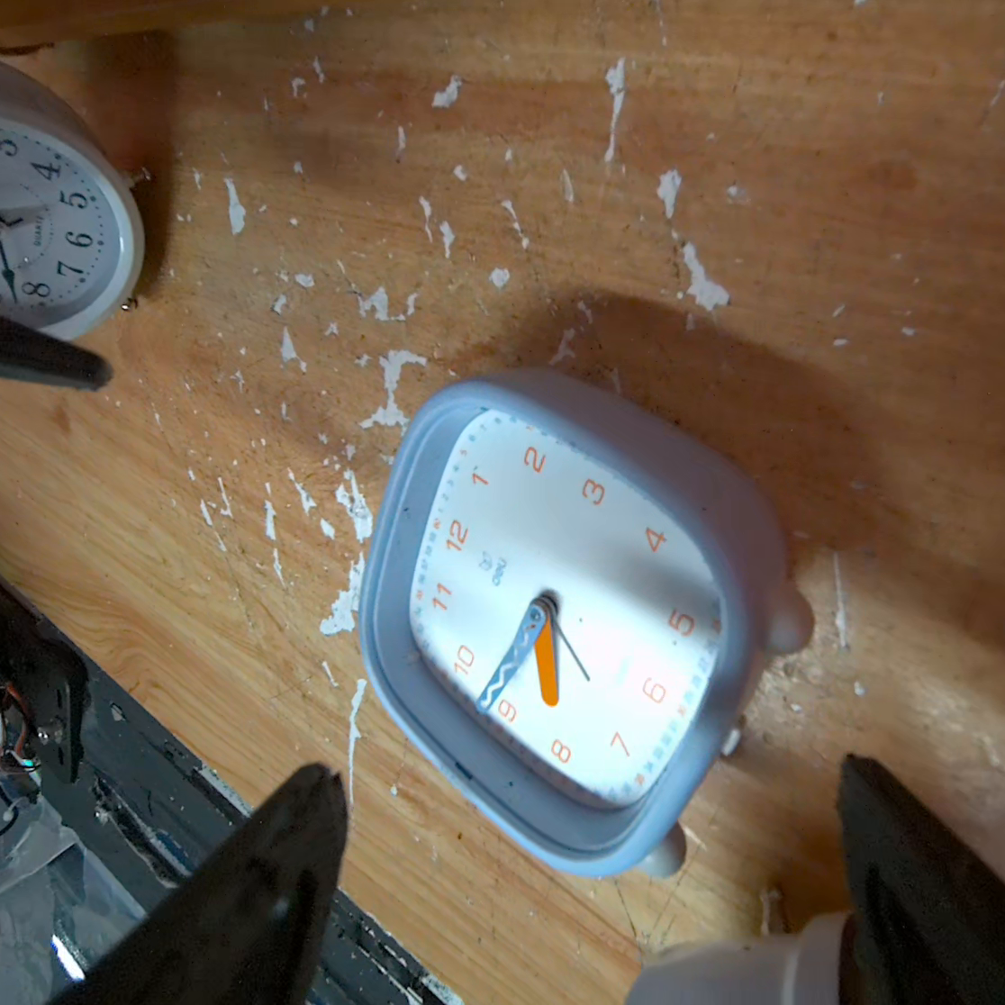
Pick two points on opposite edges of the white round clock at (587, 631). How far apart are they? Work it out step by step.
True size: about 9.4 cm
Edge pixels: (381, 514), (738, 717)
Apparent size = sqrt((738 - 381)^2 + (717 - 514)^2) = 411 px
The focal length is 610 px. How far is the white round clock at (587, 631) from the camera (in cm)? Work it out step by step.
Depth = focal length * true size / apparent size = 610 * 9.4 / 411 = 14.0 cm
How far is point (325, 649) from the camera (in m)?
0.23
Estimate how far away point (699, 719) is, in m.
0.11
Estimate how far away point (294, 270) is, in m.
0.21
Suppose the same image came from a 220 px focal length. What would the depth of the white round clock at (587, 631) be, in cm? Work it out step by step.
Depth = focal length * true size / apparent size = 220 * 9.4 / 411 = 5.0 cm
